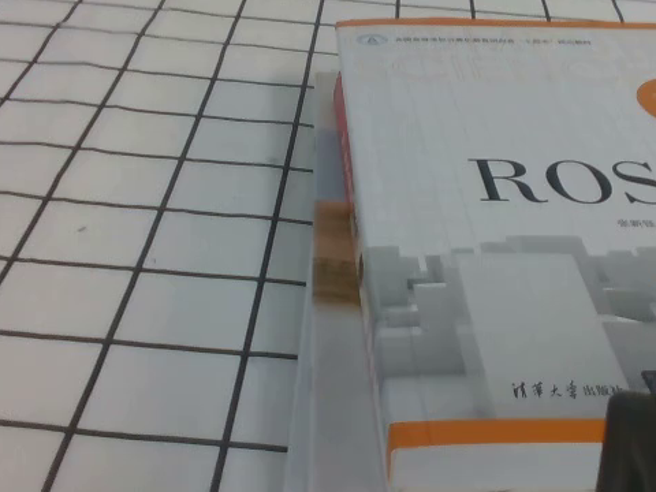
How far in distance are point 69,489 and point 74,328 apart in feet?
0.23

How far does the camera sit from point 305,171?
383 mm

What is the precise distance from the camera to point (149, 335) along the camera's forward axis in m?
0.30

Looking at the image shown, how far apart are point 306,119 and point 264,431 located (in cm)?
19.3

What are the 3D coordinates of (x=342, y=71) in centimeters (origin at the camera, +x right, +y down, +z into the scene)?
(0.6, -7.7, 36.9)

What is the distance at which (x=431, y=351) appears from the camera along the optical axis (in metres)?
0.23

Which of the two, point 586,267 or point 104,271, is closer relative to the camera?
point 586,267

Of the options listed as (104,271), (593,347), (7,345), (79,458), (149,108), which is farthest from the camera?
(149,108)

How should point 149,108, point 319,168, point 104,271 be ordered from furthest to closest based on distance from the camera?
point 149,108 → point 319,168 → point 104,271

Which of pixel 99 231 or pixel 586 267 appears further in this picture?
pixel 99 231

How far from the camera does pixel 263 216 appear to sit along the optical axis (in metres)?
0.36

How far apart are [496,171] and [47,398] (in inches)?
6.98

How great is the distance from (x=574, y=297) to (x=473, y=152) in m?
0.09

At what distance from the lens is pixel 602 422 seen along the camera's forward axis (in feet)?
0.70

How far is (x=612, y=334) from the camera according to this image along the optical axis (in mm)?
240

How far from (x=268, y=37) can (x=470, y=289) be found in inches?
10.99

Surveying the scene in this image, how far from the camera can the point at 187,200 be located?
0.36 m

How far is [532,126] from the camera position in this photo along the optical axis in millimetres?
334

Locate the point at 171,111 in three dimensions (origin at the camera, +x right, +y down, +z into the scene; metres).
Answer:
(-0.078, -0.067, 0.419)

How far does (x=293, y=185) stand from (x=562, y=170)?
0.12m

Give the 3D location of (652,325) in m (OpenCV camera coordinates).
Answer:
(0.096, 0.024, 0.243)

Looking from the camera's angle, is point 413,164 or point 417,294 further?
point 413,164

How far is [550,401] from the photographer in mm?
219
